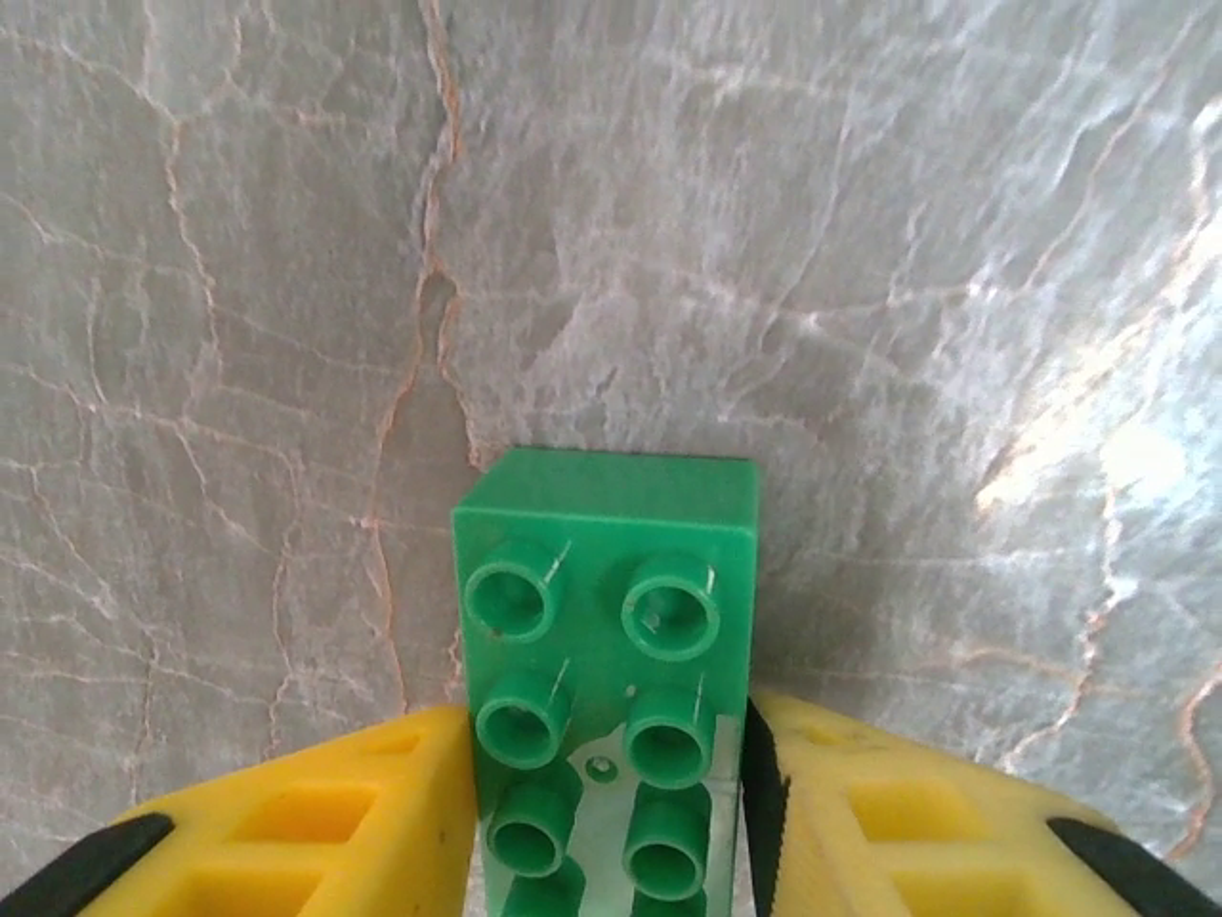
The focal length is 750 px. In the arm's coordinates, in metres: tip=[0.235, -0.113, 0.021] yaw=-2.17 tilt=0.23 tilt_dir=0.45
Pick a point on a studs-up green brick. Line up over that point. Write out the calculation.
Studs-up green brick: at (604, 564)
Spot straight below the gripper: (611, 738)
Offset right in the image ~ 0.002 m
Offset up in the image ~ 0.028 m
Image right, in the arm's axes = (cos(yaw), sin(yaw)) = (cos(-2.17), sin(-2.17)) = (-0.564, -0.826)
Image up, in the arm's axes = (-sin(yaw), cos(yaw)) = (0.826, -0.564)
Move = offset right * image right + offset up * image up = 0.002 * (-0.564, -0.826) + 0.028 * (0.826, -0.564) = (0.022, -0.017) m
Goal = tip + move = (0.235, -0.113) + (0.022, -0.017) = (0.257, -0.130) m
Distance to move = sqrt(0.022**2 + (-0.017)**2) = 0.028 m
Lined up before the move (within 0.02 m)? 0.028 >= 0.02, so no
